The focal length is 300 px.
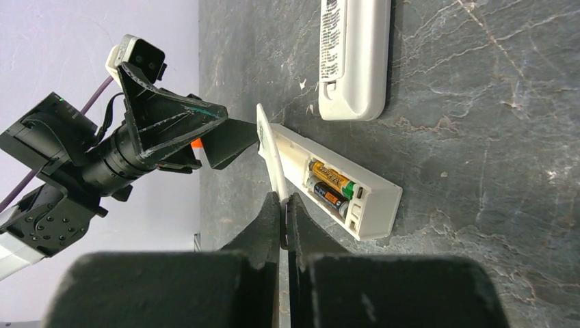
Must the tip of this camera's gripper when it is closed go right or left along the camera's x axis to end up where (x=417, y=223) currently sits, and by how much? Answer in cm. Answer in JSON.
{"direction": "right", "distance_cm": 6.5}

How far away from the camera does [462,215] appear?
12.4 centimetres

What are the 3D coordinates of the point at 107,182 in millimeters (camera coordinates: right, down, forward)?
(-197, 19, 320)

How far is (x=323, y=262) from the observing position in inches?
1.33

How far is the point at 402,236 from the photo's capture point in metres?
0.153

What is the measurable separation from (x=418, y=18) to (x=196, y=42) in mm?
699

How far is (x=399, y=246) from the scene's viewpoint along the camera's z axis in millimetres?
156

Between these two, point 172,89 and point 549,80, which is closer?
point 549,80

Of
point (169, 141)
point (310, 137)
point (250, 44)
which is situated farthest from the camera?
point (250, 44)

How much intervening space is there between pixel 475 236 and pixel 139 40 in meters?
0.353

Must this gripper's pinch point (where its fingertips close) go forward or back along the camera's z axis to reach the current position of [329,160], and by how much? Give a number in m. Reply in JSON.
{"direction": "forward", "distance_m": 0.028}

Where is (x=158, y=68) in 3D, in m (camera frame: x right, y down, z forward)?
(-0.153, -0.114, 0.346)

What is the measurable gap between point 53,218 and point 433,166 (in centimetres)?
36.5

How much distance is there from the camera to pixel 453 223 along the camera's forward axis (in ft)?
0.417

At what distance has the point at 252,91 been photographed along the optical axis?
0.351 m

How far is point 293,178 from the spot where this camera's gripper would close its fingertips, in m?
0.064

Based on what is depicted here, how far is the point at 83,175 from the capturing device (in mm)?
317

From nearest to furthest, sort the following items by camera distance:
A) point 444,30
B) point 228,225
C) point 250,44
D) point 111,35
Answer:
point 444,30 < point 250,44 < point 228,225 < point 111,35

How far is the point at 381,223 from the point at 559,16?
0.344 feet

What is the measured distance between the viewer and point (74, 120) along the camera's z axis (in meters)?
0.299

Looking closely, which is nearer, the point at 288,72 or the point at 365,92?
the point at 365,92

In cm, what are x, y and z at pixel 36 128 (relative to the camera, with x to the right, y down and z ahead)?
(-24.0, -3.5, 27.9)

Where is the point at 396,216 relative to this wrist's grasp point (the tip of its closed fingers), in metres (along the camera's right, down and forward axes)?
(0.059, 0.010, 0.007)

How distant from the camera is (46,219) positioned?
308mm

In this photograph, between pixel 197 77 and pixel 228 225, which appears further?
pixel 197 77

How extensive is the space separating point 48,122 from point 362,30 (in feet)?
0.976
